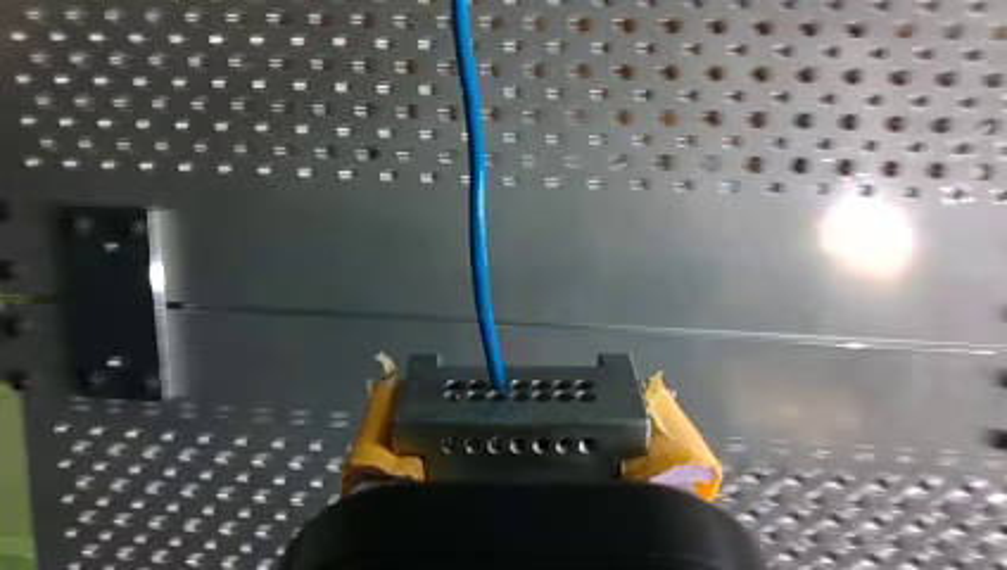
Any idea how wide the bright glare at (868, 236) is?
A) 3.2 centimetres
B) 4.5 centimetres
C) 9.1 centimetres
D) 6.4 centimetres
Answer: B
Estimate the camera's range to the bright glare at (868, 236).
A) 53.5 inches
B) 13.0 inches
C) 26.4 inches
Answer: B
